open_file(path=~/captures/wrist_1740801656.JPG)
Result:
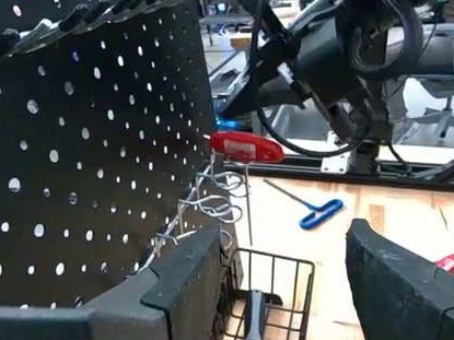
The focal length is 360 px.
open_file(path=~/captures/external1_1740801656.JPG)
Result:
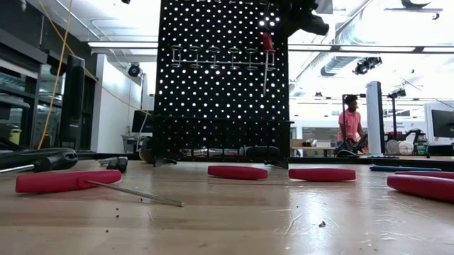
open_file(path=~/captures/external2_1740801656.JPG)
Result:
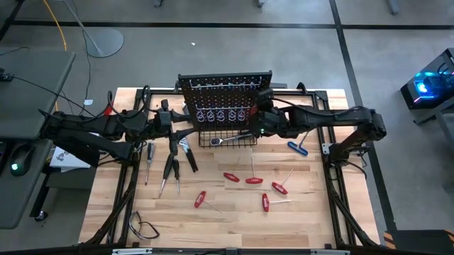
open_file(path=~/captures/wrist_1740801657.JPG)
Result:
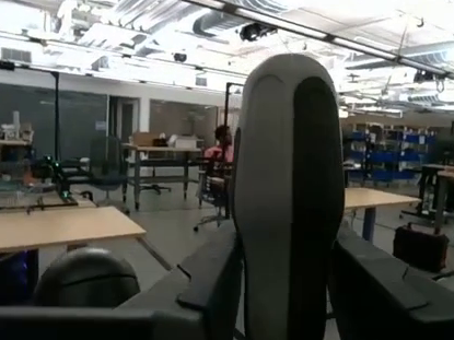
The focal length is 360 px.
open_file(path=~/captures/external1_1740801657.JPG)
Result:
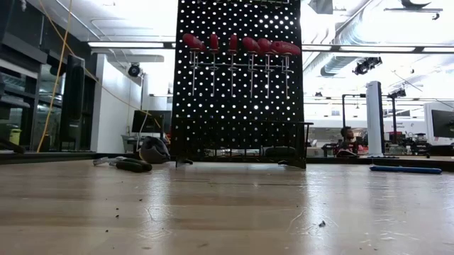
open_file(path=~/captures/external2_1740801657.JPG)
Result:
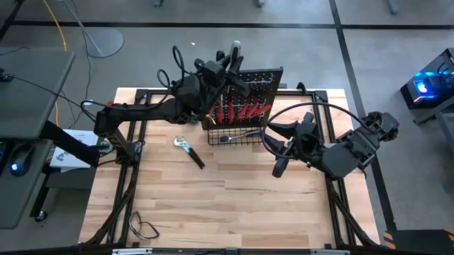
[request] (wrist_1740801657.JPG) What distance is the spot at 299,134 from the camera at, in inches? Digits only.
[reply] 3.0
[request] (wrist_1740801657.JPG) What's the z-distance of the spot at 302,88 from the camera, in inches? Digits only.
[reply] 3.0
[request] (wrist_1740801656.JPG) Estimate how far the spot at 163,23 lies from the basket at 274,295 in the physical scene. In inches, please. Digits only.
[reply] 14.2
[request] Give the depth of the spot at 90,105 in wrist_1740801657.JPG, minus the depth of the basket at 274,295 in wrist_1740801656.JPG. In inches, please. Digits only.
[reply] 174.3
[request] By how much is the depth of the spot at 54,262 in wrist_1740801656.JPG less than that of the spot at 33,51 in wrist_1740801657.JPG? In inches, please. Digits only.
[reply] 182.2
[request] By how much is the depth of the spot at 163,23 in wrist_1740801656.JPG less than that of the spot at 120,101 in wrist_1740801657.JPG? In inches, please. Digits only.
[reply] 184.1
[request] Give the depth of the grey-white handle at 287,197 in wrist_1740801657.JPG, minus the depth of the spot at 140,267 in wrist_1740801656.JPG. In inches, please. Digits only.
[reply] -6.7
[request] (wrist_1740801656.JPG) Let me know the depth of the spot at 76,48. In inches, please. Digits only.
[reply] 7.6
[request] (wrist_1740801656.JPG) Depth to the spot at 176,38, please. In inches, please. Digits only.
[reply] 11.9
